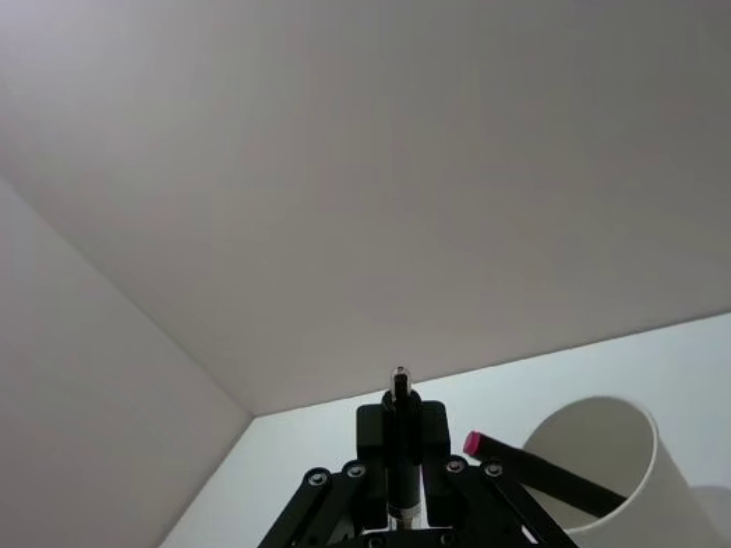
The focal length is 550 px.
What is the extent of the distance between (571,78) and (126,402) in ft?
2.57

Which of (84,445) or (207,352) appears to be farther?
(207,352)

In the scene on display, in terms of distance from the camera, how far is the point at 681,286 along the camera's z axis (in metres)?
0.45

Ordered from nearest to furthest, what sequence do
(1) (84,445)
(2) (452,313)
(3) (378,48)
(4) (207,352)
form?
(3) (378,48)
(2) (452,313)
(1) (84,445)
(4) (207,352)

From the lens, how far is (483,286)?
555 millimetres

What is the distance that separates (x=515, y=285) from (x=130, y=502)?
0.67 metres

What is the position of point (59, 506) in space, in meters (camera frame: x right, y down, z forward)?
(-0.425, 0.324, 0.787)

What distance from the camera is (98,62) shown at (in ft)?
1.94

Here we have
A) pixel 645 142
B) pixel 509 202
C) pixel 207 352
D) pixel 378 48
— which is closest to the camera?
pixel 645 142

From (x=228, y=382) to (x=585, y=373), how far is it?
651 millimetres

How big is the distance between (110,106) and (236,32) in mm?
226

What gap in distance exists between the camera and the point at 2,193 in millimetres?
824

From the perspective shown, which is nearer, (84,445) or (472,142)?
(472,142)

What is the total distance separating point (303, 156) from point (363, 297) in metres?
0.19

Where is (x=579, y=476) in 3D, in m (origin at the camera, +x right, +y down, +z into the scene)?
(0.124, 0.117, 0.314)

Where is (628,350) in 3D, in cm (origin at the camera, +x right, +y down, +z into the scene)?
(24.3, 7.1, 49.8)

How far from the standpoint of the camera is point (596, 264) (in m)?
0.48

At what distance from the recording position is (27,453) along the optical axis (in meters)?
0.78

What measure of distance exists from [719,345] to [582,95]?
23.1cm

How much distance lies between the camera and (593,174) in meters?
0.42

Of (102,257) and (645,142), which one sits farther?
(102,257)

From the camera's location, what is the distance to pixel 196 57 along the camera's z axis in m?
0.53

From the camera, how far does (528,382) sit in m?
0.56
